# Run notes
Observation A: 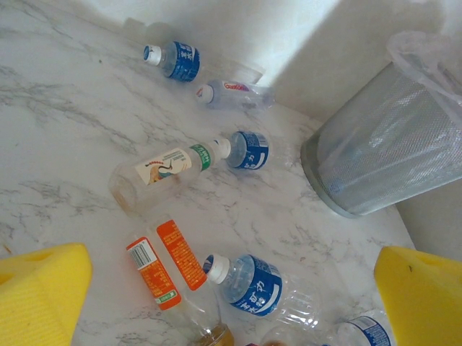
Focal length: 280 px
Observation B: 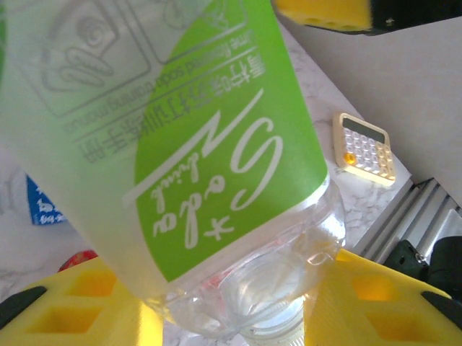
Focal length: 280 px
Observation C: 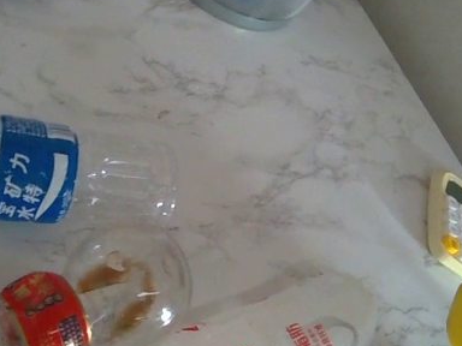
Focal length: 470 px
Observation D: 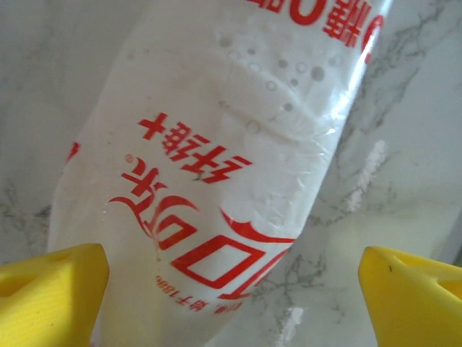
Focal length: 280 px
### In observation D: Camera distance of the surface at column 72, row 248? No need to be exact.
86 mm

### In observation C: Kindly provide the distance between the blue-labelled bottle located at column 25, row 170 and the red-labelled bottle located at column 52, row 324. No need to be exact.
86 mm

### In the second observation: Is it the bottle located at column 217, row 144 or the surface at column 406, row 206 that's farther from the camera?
The surface at column 406, row 206

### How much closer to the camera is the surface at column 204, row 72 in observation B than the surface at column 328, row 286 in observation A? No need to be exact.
418 mm

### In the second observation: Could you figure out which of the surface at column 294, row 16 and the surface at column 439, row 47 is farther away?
The surface at column 439, row 47

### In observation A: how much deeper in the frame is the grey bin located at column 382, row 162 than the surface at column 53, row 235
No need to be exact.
195 mm

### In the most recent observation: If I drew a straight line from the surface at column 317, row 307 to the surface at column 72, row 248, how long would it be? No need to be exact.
94 mm

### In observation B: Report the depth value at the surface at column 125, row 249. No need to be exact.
57 mm

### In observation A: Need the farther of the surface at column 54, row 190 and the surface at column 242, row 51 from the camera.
The surface at column 242, row 51

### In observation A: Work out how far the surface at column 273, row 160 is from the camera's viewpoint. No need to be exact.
568 mm

